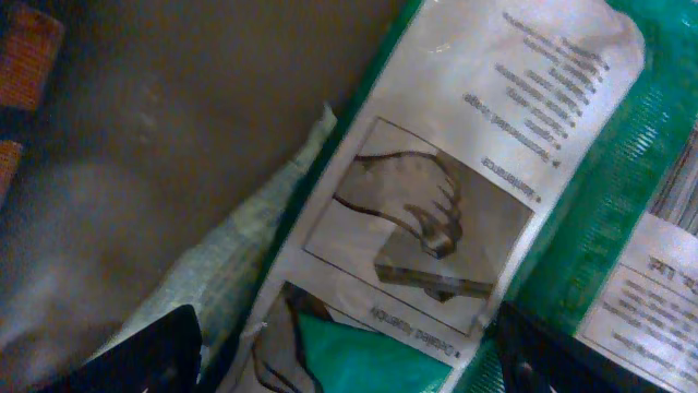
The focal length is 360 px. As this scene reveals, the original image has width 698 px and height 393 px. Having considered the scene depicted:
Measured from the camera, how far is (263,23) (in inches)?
4.40

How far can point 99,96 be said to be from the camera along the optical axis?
11.0cm

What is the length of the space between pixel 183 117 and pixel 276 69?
0.034 meters

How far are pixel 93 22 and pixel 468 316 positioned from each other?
0.456 feet

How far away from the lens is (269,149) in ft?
0.388

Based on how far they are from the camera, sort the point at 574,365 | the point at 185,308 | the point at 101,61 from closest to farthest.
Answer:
1. the point at 574,365
2. the point at 185,308
3. the point at 101,61

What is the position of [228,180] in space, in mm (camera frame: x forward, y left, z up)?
(119, 41, 6)

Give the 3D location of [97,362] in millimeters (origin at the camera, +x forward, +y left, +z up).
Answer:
(63, 46, -30)

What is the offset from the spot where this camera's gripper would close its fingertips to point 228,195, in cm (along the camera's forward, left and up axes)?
(2.5, 4.0, 3.4)

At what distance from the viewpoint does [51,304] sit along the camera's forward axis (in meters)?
0.123

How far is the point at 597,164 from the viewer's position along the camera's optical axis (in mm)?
96

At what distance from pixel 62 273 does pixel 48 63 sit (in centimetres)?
6.9

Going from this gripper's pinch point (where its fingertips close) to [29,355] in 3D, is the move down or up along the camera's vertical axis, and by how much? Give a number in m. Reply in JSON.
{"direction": "down", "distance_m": 0.023}

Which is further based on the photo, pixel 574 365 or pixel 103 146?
pixel 103 146

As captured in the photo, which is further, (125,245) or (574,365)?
(125,245)

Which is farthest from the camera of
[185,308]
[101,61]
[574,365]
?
[101,61]

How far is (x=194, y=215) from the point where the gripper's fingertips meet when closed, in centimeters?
6.4

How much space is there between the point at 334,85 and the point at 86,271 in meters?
0.107

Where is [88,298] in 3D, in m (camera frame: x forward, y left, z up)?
(0.124, 0.093, -0.036)

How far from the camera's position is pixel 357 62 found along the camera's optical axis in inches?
4.52

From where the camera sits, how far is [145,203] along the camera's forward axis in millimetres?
119

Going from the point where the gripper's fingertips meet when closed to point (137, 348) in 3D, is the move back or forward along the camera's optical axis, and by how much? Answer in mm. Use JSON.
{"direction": "back", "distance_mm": 26}

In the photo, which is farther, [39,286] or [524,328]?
[39,286]

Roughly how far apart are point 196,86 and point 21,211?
69 millimetres

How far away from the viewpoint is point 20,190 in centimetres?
11.1

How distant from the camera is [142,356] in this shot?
69 mm

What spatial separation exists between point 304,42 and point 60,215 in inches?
3.89
